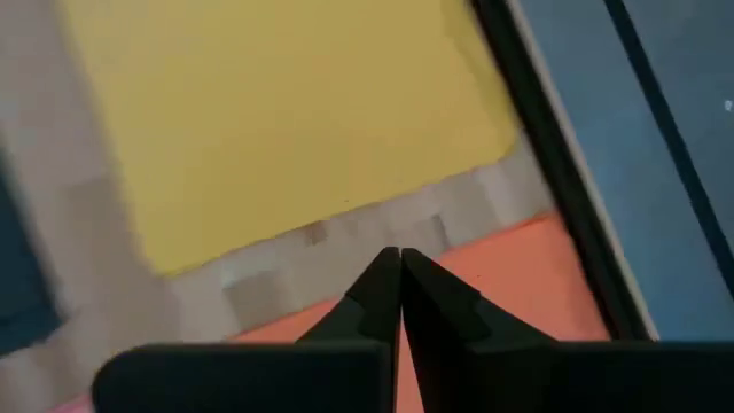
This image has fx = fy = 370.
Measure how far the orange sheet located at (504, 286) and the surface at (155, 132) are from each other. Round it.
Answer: 29 cm.
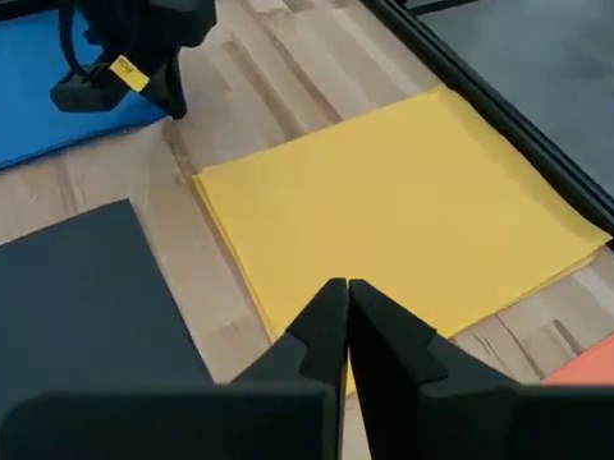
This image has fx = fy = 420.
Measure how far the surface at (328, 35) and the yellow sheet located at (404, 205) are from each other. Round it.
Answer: 27 cm.
